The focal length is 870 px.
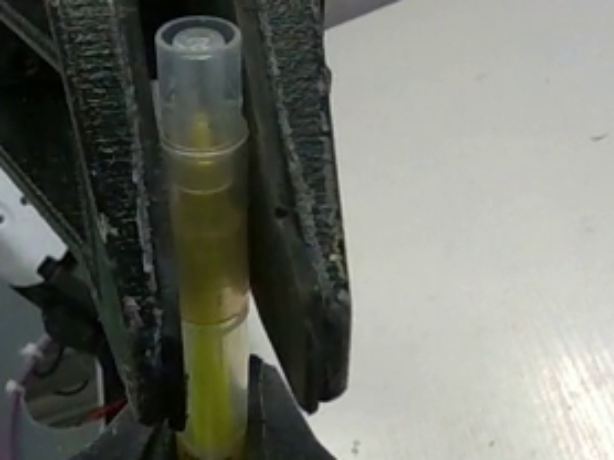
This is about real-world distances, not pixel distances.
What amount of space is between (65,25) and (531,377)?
0.50 metres

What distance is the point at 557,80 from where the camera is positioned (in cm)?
67.9

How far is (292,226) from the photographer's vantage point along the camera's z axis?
8.4 cm

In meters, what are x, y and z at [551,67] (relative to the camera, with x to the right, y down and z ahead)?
(0.187, -0.125, 0.688)

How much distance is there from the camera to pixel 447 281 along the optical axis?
23.72 inches

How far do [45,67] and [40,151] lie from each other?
1.7 centimetres

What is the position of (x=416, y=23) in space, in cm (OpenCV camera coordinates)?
(9.3, -17.7, 76.3)

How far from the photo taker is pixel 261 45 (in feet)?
0.29

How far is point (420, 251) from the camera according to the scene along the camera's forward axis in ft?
2.05

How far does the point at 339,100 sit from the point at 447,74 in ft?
0.30

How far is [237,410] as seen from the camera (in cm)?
11.2

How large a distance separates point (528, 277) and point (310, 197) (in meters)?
0.52

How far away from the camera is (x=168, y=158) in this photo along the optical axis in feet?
0.28

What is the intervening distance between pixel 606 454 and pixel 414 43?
385 millimetres

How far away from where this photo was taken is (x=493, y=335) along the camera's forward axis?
0.57m

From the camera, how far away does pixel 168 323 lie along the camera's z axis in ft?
0.26

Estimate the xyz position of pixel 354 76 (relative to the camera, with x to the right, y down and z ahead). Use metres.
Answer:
(0.039, -0.129, 0.746)
